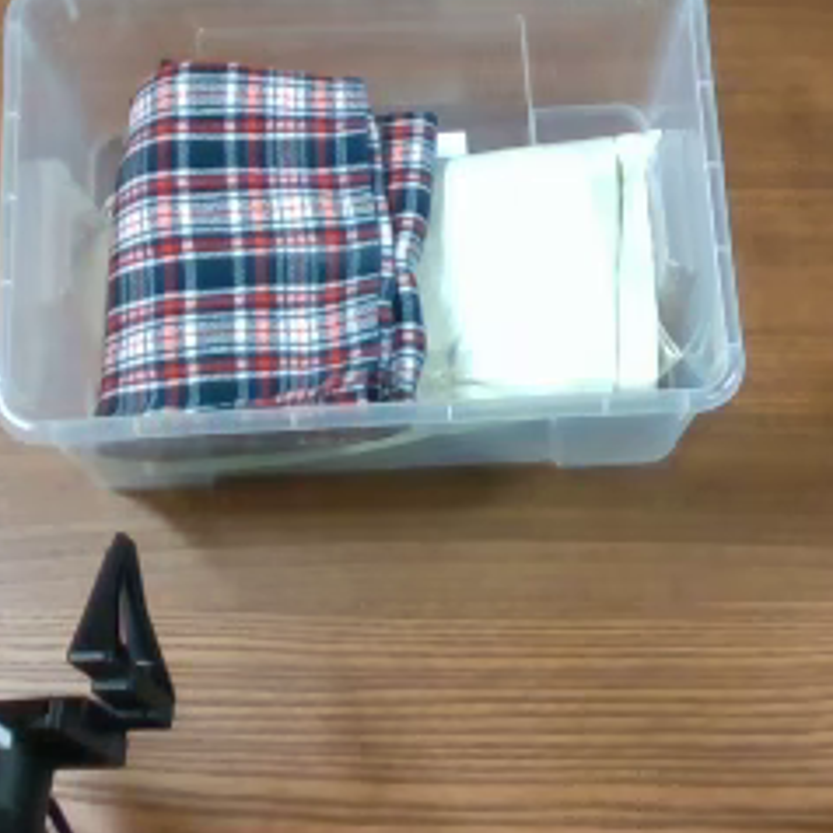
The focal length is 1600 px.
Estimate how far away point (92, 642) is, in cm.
68.7
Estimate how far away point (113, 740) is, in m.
0.718
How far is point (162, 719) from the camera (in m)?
0.725
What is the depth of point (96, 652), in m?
0.681
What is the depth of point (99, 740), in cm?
70.5
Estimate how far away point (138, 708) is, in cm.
71.3
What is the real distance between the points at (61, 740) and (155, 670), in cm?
5.6
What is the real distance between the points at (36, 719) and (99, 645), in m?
0.040
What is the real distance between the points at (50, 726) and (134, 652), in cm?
6.9
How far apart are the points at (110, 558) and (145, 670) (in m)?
0.054
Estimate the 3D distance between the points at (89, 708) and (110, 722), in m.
0.013
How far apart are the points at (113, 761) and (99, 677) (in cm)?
4.6
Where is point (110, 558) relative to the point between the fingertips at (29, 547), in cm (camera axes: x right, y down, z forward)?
4.5, 0.4, -2.9
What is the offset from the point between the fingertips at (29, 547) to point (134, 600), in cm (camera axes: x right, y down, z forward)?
5.4, 2.4, -1.9
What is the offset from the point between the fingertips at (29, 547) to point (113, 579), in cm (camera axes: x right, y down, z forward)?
4.8, 1.3, -3.8
